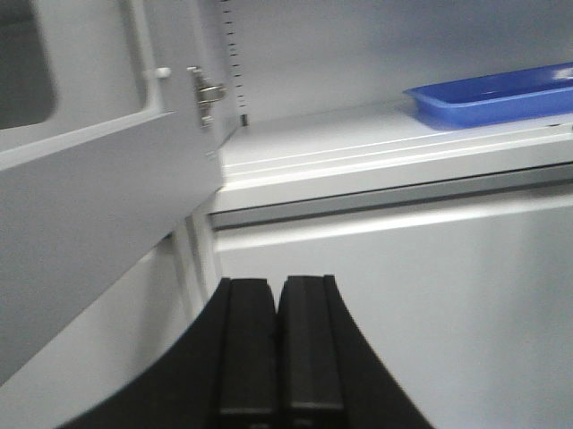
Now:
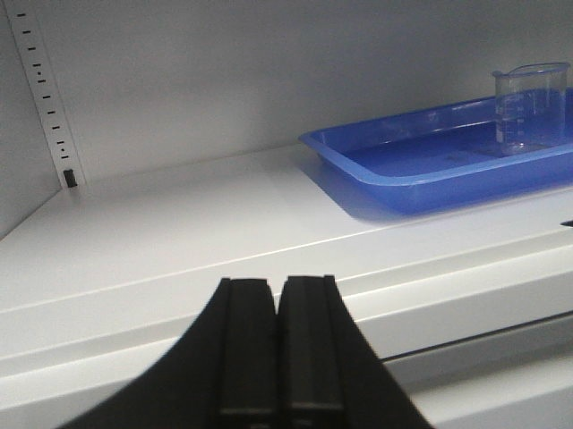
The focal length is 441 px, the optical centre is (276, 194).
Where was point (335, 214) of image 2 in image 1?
[422, 128]
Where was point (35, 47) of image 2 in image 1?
[231, 33]
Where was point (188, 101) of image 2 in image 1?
[324, 68]
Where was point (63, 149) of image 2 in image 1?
[241, 101]
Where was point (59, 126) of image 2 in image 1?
[241, 85]
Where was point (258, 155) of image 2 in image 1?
[371, 107]
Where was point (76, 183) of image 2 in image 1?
[248, 123]
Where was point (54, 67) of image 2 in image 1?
[241, 46]
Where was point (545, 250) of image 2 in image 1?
[533, 136]
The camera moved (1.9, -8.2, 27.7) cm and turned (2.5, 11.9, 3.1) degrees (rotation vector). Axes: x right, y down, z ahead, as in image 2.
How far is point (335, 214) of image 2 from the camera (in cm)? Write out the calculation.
In image 1: (422, 128)
Lens distortion: small
Without the rotation = (422, 128) rotated by (-2.5, -11.9, -3.1) degrees = (322, 145)
Disparity in y = 145 - 214 = -69 px
Pixels from centre = 145 - 194 = -49 px
Depth = (focal length * move down - pixels from centre * move ahead) / disparity = (441 * (-8.2) - (-49) * 27.7) / (-69) = (-3616.2 - (-1357.3)) / (-69) = -2258.9 / (-69) = 32.7 cm
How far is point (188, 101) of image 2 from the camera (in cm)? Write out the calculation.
In image 1: (324, 68)
Lens distortion: small
Without the rotation = (324, 68) rotated by (-2.5, -11.9, -3.1) degrees = (226, 89)
Disparity in x = 226 - 188 = 38 px
Pixels from centre = 226 - 276 = -50 px
Depth = (focal length * move right - pixels from centre * move ahead) / disparity = (441 * 1.9 - (-50) * 27.7) / 38 = (837.9 - (-1385)) / 38 = 2222.9 / 38 = 58.5 cm
